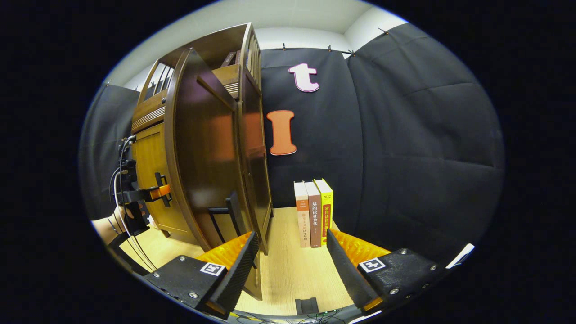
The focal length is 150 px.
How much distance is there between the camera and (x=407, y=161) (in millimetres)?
576

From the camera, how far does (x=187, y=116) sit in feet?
0.38

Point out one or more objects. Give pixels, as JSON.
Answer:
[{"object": "light wooden table", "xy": [292, 278]}]

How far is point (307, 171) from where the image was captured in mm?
936

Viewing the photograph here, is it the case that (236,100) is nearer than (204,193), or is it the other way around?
(204,193)

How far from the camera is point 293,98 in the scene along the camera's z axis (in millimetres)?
857

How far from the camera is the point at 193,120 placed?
0.429 feet

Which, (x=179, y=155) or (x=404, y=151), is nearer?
(x=179, y=155)

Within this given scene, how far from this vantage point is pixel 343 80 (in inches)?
33.44

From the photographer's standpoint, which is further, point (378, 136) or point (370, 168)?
point (370, 168)

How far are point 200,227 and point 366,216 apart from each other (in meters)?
1.11

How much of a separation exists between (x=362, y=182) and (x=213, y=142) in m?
1.02

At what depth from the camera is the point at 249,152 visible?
431mm

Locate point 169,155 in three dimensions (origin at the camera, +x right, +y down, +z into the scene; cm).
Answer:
(-10.5, -1.0, 9.3)

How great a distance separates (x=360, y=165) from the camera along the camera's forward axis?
0.93 metres

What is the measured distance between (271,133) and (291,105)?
0.25m

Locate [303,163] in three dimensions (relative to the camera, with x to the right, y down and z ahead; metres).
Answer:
(0.096, -0.018, 0.927)

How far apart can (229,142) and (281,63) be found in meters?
0.95
